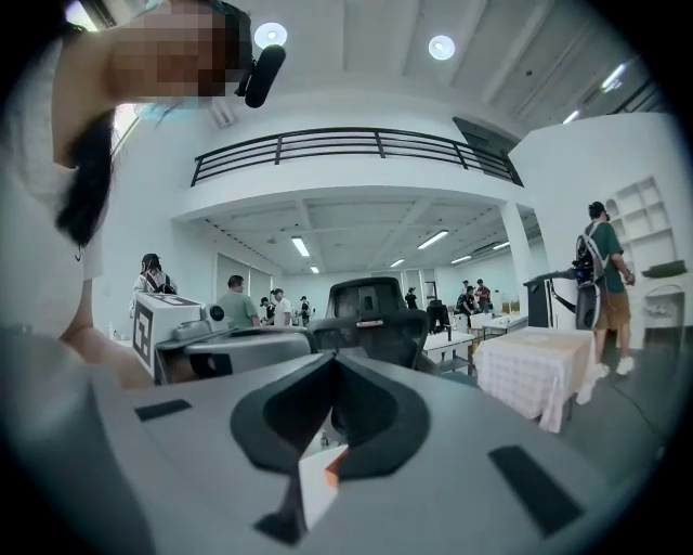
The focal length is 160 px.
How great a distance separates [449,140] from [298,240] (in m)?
3.42

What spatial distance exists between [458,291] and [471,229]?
6.368 ft

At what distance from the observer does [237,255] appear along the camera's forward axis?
3473mm

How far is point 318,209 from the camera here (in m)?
2.56

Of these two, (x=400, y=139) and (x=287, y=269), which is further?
(x=287, y=269)

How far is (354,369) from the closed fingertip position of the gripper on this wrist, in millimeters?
25

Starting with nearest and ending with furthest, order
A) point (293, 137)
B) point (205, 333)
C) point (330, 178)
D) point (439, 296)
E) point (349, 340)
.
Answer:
point (205, 333) → point (349, 340) → point (330, 178) → point (293, 137) → point (439, 296)

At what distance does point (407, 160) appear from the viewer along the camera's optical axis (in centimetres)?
182.6

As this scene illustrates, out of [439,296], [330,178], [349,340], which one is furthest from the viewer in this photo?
[439,296]

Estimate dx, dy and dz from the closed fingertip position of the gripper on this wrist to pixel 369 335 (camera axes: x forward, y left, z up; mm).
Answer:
(491, -126, -172)

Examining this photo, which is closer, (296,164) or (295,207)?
(296,164)

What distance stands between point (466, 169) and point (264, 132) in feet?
10.66

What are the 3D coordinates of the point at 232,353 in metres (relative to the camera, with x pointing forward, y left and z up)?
(0.096, 0.074, -0.054)

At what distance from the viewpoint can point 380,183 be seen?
1759mm

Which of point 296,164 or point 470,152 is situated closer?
point 296,164

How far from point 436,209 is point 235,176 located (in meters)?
3.34

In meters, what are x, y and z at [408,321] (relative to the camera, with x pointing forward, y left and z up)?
(0.592, -0.271, -0.174)

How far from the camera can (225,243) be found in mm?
3037

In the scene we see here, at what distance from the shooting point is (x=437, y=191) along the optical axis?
1.82 m

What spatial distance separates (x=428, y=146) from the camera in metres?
2.12

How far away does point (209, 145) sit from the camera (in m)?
2.03

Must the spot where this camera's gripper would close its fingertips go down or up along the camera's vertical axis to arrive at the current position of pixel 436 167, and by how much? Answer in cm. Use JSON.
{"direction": "up", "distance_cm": 157.0}

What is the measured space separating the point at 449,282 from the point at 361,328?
5092mm

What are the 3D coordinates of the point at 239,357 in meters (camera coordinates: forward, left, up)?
(0.096, 0.068, -0.055)

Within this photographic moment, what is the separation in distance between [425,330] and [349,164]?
200.6cm

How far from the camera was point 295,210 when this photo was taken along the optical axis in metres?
2.51

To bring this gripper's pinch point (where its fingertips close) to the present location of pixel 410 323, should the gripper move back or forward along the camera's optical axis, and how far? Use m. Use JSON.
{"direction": "forward", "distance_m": 0.488}
